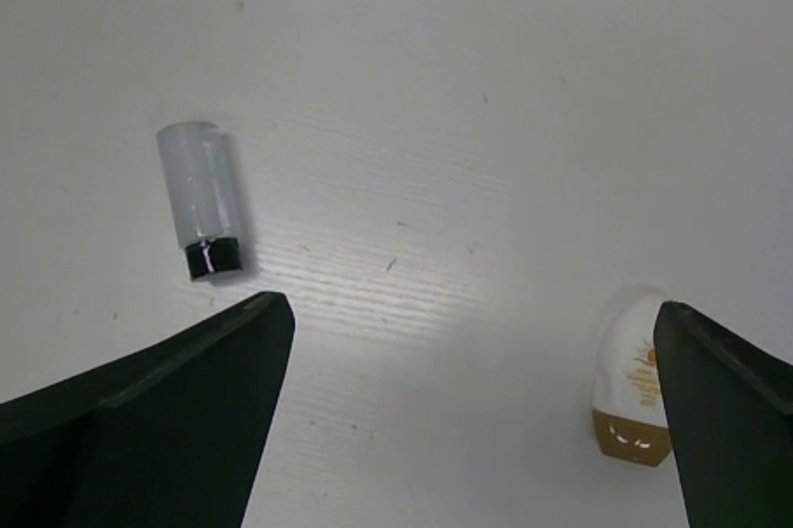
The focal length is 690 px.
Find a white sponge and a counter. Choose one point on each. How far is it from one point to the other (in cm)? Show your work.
White sponge: pixel (633, 401), depth ≈ 39.6 cm
Counter: pixel (514, 20), depth ≈ 44.8 cm
Offset in the image plane ≈ 24.6 cm
Depth offset = 44.8 - 39.6 = 5.2 cm
Distance = sqrt(offset in the image plane^2 + depth offset^2) = sqrt(24.6^2 + 5.2^2) = 25.1 cm
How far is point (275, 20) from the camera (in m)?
0.437
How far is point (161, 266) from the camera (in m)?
0.411
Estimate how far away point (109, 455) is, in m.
0.081
